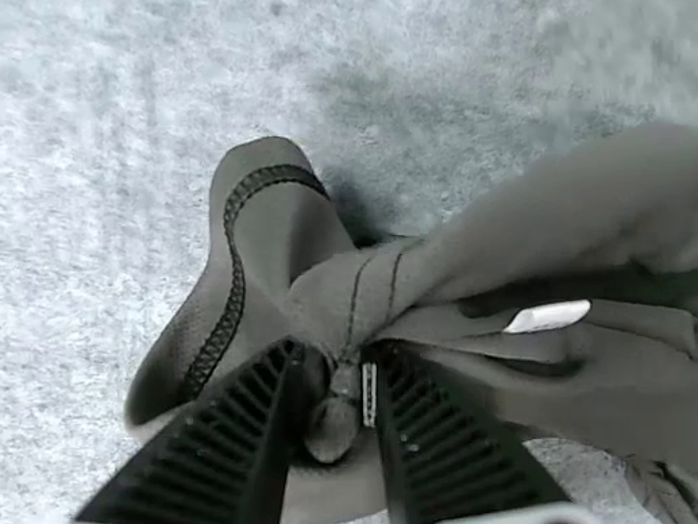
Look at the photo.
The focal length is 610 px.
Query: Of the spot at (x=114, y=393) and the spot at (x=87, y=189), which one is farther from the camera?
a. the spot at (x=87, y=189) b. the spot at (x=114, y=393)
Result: b. the spot at (x=114, y=393)
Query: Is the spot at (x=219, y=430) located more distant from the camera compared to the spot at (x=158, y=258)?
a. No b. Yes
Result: a. No
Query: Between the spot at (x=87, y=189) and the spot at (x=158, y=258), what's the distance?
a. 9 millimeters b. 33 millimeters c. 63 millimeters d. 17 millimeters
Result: b. 33 millimeters
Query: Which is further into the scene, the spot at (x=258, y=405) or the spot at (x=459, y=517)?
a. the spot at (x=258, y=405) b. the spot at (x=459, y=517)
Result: a. the spot at (x=258, y=405)
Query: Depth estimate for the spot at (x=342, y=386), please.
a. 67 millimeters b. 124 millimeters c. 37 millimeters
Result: b. 124 millimeters
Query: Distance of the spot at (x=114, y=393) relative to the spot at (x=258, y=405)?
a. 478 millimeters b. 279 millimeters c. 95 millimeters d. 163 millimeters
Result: d. 163 millimeters
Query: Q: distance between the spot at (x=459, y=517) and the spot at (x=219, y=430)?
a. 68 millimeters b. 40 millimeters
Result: b. 40 millimeters
